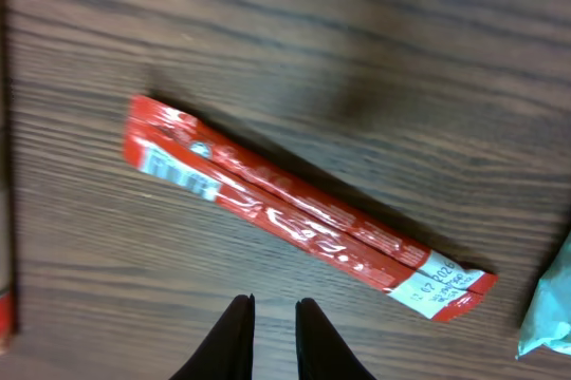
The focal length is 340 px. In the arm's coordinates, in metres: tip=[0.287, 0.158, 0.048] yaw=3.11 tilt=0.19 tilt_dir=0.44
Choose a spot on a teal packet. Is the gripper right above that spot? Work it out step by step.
Teal packet: at (570, 323)
Spot straight below the gripper: (296, 222)
Offset right in the picture ≈ 0.100 m
Offset up in the picture ≈ -0.023 m
Picture right, in the arm's axes = (cos(yaw), sin(yaw)) = (cos(3.11), sin(3.11)) = (-1.000, 0.032)
Picture up, in the arm's axes = (-sin(yaw), cos(yaw)) = (-0.032, -1.000)
Move = offset right * picture right + offset up * picture up = 0.100 * (-1.000, 0.032) + (-0.023) * (-0.032, -1.000) = (-0.099, 0.026) m
New position = tip + move = (0.287, 0.158) + (-0.099, 0.026) = (0.188, 0.184) m
Distance to move = sqrt((-0.099)^2 + 0.026^2) = 0.102 m
Lined up (within 0.02 m)? 0.102 >= 0.02, so no
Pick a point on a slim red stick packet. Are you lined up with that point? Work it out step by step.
Slim red stick packet: at (178, 151)
Spot straight below the gripper: (296, 222)
Offset right in the picture ≈ -0.046 m
Offset up in the picture ≈ 0.026 m
Picture right, in the arm's axes = (cos(yaw), sin(yaw)) = (cos(3.11), sin(3.11)) = (-1.000, 0.032)
Picture up, in the arm's axes = (-sin(yaw), cos(yaw)) = (-0.032, -1.000)
Move = offset right * picture right + offset up * picture up = -0.046 * (-1.000, 0.032) + 0.026 * (-0.032, -1.000) = (0.045, -0.027) m
New position = tip + move = (0.287, 0.158) + (0.045, -0.027) = (0.332, 0.131) m
Distance to move = sqrt(0.045^2 + (-0.027)^2) = 0.052 m
Lined up (within 0.02 m)? 0.052 >= 0.02, so no
